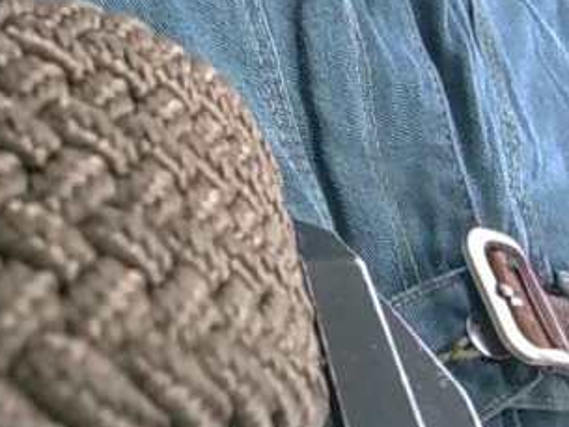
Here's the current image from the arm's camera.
Depth-wise, the point at [457, 71] or the point at [64, 58]: which comes first? point at [64, 58]
Looking at this photo, what's the depth of the point at [172, 226]? (Unit: inches) A rough figure will do. 2
Which one's nearer, the point at [329, 370] or the point at [396, 192]? point at [329, 370]
Could you tell me how far apart the point at [327, 38] and the point at [64, 58] really are? (Unit: inches) A rough figure will do. 8
How far into the scene is the point at [327, 38], counting from the camera? (Unit: inches) A rough figure will do. 10
